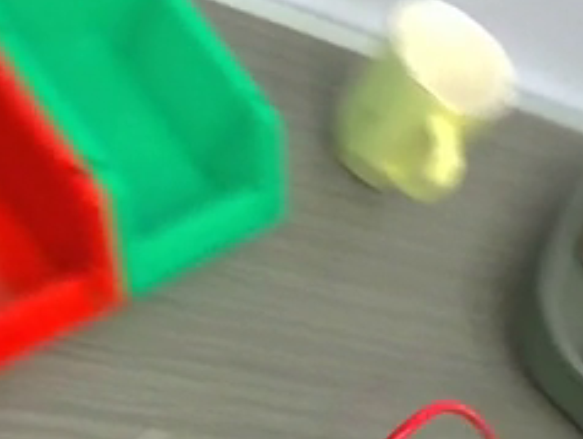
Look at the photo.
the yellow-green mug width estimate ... 80 millimeters.
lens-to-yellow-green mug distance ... 635 millimeters.
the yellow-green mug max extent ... 122 millimeters.
